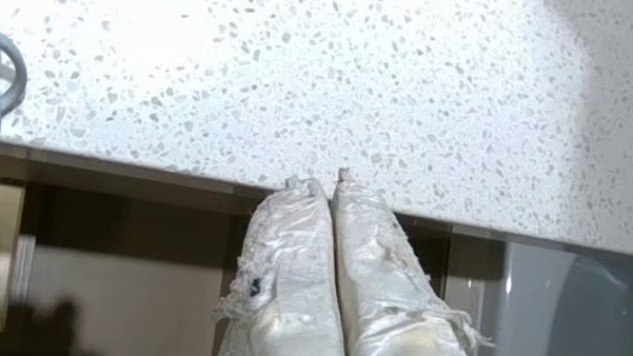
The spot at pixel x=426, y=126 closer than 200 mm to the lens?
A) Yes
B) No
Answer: B
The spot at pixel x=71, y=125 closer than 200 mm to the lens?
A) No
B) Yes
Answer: A
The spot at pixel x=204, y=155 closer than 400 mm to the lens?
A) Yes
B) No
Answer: A
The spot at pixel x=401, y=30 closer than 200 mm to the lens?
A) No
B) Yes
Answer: A
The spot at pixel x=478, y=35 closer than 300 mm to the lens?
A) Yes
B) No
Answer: B
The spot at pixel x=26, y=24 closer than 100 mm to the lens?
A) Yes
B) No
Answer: B
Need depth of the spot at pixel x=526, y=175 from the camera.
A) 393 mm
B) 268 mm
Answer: A
